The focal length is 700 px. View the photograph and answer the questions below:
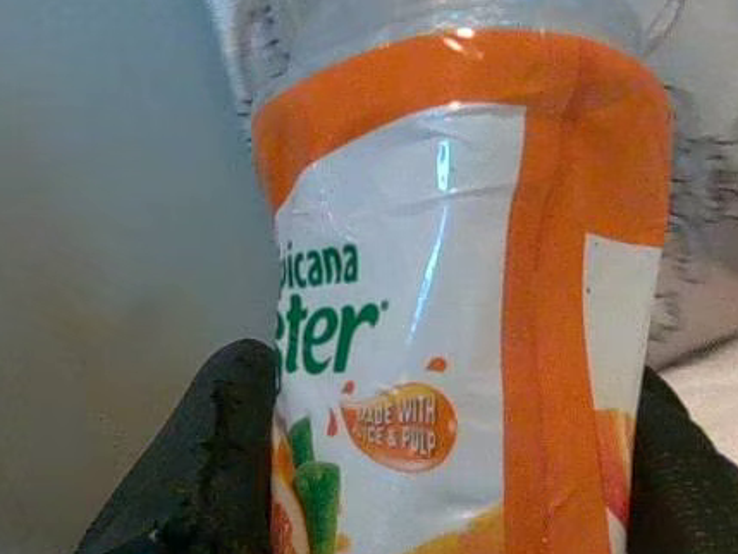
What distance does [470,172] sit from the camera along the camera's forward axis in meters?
0.064

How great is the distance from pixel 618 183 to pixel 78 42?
0.475 m

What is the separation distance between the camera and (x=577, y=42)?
0.215 ft

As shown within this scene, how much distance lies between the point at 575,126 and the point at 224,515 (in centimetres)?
4.8

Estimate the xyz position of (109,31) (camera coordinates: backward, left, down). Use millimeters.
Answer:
(-462, 168, -158)

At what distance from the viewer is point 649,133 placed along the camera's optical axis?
2.74 inches

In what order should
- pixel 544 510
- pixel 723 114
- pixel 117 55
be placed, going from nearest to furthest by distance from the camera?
pixel 544 510 < pixel 723 114 < pixel 117 55

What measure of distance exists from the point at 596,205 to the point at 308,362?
0.031 metres

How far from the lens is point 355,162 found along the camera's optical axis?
68 mm

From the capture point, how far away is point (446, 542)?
0.060 m

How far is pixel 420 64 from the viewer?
65 mm

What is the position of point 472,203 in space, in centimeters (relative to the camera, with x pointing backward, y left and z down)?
(-6.3, -0.9, -0.6)

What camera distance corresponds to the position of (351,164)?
68 millimetres

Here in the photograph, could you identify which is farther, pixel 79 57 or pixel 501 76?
pixel 79 57

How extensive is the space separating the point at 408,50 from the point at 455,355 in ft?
0.093

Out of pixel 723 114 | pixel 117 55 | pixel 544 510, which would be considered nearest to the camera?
pixel 544 510

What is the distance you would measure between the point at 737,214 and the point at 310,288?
1.058 ft

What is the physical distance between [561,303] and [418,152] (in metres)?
0.019

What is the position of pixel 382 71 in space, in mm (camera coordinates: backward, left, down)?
(-67, -1, -19)

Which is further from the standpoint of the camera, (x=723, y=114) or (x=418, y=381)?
(x=723, y=114)

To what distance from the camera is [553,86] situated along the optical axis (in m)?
0.065

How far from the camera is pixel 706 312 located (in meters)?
0.354

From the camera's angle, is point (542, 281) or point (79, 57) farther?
point (79, 57)
